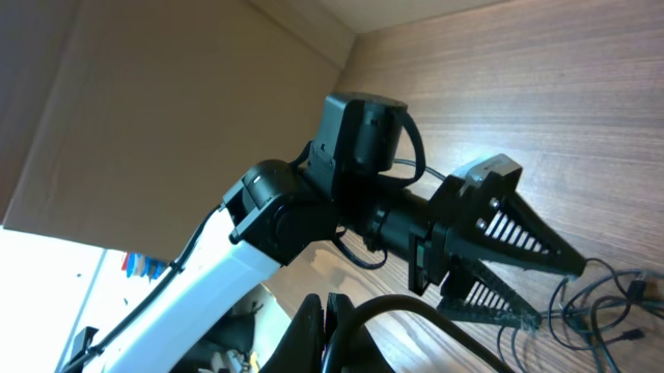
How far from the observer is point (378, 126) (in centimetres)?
27.0

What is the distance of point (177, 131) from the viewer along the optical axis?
2.648 feet

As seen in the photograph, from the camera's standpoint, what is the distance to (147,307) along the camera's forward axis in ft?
0.878

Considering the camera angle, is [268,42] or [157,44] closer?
[157,44]

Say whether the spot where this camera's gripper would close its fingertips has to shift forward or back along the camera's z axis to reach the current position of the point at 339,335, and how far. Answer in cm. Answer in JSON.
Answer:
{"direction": "back", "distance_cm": 2.7}

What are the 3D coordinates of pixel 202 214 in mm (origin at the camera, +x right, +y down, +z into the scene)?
(-331, 77, 884)

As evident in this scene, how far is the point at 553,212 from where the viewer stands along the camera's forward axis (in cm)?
46.2

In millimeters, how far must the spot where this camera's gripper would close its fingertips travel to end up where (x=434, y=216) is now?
162

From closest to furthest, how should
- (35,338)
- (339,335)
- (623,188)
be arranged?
(339,335) < (623,188) < (35,338)

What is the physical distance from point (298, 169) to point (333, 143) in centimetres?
4.0

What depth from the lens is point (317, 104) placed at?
3.224 feet

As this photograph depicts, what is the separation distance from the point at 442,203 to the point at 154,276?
205.3 cm

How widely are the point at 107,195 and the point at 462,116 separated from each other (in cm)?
78.5

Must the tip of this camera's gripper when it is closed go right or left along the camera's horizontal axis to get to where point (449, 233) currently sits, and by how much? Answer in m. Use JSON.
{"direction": "right", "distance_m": 0.079}

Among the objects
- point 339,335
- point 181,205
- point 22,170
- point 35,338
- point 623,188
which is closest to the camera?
point 339,335

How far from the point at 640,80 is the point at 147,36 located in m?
0.879

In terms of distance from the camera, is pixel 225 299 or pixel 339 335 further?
pixel 225 299

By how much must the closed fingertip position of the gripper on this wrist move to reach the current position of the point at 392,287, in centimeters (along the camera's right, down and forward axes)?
(12.0, 15.6, 53.4)

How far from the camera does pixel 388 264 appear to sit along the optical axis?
653mm

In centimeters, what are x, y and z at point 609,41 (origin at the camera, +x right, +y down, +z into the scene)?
(40.0, -20.5, 47.4)

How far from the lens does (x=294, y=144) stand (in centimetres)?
97.0

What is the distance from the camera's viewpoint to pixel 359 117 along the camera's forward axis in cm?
26.9

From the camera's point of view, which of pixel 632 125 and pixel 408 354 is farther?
pixel 408 354

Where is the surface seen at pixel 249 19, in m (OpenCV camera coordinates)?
(-0.196, -0.413, 0.829)

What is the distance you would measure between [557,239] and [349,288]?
540mm

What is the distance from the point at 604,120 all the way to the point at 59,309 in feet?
8.563

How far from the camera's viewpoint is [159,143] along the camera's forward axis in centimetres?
79.3
